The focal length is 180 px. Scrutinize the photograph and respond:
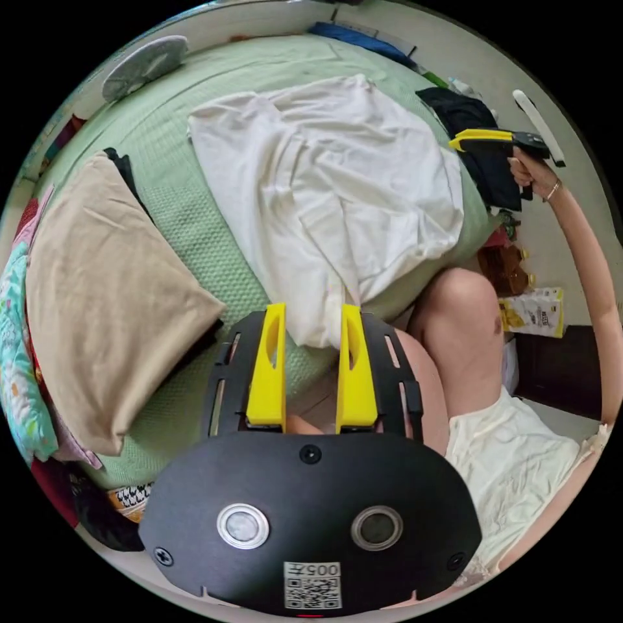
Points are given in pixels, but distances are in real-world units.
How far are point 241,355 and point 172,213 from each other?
8.33 inches

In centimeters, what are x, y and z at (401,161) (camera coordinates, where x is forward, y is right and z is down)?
(20.6, 13.6, -24.3)

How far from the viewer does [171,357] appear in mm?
126

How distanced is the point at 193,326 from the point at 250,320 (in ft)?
0.243

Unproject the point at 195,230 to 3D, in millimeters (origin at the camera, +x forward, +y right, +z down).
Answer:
(169, -139, -98)

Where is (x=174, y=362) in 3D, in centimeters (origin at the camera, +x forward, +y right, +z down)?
(12.9, -12.6, 4.2)

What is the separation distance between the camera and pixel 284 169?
17.9cm

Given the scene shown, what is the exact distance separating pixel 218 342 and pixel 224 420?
0.489 ft

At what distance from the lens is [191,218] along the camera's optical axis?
0.546ft

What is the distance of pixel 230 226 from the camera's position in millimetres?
176

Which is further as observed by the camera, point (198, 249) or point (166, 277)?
point (198, 249)

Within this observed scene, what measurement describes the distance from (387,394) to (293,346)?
134 millimetres

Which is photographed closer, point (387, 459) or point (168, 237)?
point (387, 459)

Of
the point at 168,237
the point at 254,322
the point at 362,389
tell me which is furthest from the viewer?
the point at 168,237

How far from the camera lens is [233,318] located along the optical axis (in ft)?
0.616

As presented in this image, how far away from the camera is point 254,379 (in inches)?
2.89

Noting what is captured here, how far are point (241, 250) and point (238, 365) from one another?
0.147 m

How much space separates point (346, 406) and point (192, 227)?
0.759ft

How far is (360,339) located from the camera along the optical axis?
0.094 meters

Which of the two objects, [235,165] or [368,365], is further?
[235,165]

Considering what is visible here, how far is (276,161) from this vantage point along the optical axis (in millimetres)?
174

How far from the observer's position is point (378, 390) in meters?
0.072

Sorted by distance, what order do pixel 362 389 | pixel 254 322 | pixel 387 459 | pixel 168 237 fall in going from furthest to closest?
1. pixel 168 237
2. pixel 254 322
3. pixel 362 389
4. pixel 387 459
